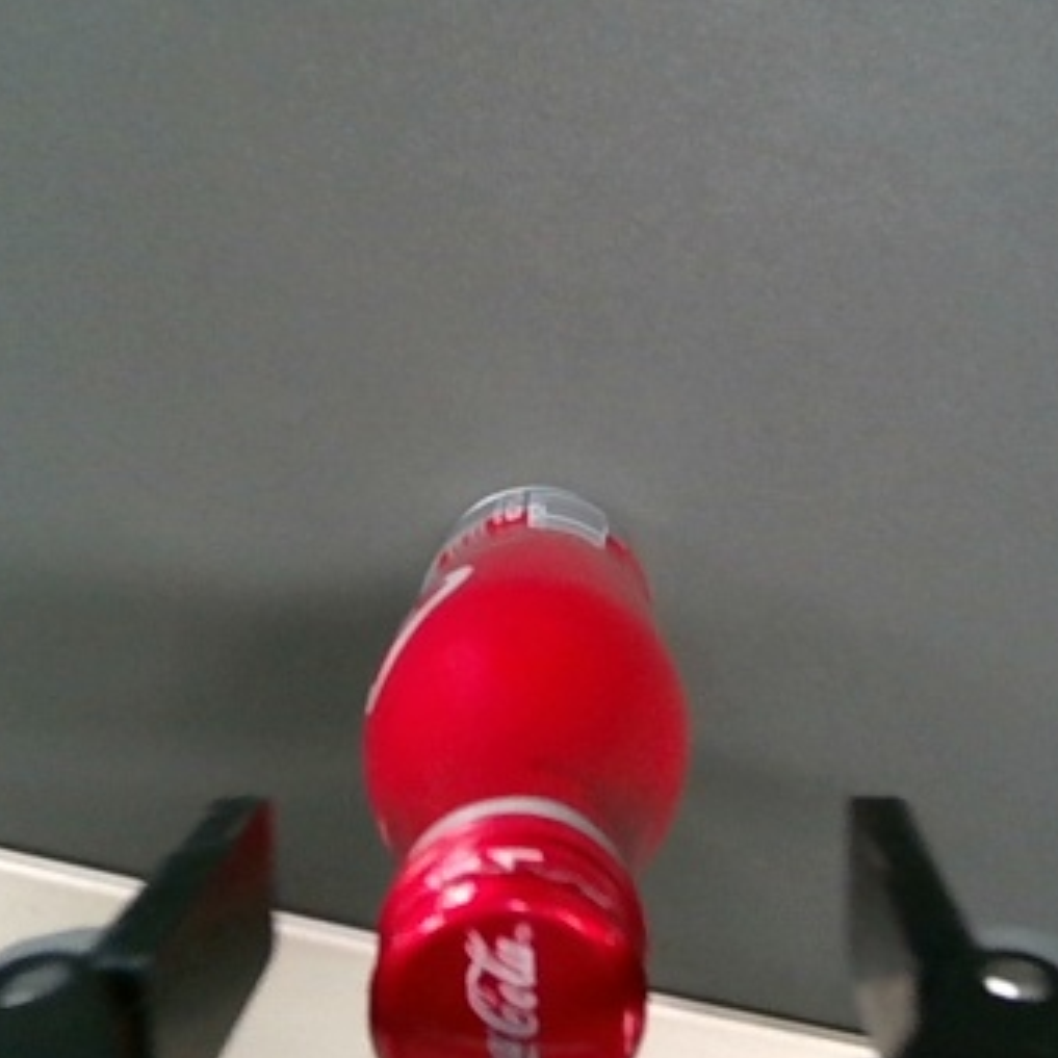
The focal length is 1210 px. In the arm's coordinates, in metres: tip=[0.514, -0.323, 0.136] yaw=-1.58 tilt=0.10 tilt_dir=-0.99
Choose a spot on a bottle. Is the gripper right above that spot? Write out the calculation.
Bottle: pixel (525, 725)
Going straight down, the gripper lands at: (544, 836)
Offset right in the picture ~ -0.002 m
Offset up in the picture ~ 0.018 m
Picture right, in the arm's axes = (cos(yaw), sin(yaw)) = (cos(-1.58), sin(-1.58)) = (-0.009, -1.000)
Picture up, in the arm's axes = (-sin(yaw), cos(yaw)) = (1.000, -0.009)
Move = offset right * picture right + offset up * picture up = -0.002 * (-0.009, -1.000) + 0.018 * (1.000, -0.009) = (0.018, 0.002) m
Goal = tip + move = (0.514, -0.323) + (0.018, 0.002) = (0.532, -0.321) m
Length of the move = sqrt(0.018**2 + 0.002**2) = 0.018 m
Lined up (within 0.02 m)? 0.018 < 0.02, so yes
